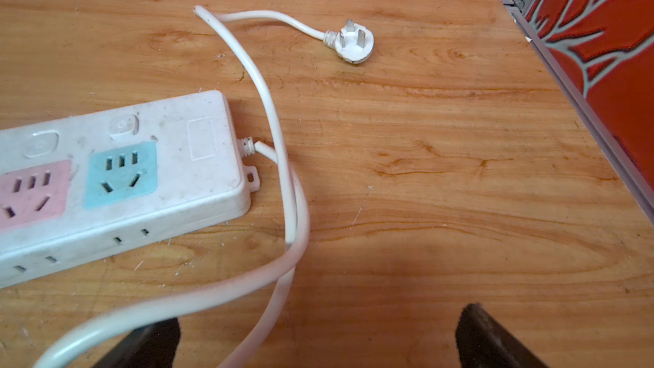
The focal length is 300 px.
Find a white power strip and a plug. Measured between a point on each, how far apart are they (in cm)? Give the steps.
White power strip: at (31, 200), depth: about 14.7 cm
Plug: at (351, 42), depth: about 25.0 cm
Offset across the image: about 20.2 cm
Depth offset = 25.0 - 14.7 = 10.3 cm
Distance = sqrt(offset across the image^2 + depth offset^2) = sqrt(20.2^2 + 10.3^2) = 22.7 cm
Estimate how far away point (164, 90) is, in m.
0.239
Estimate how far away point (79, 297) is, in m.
0.151
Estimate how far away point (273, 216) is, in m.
0.183
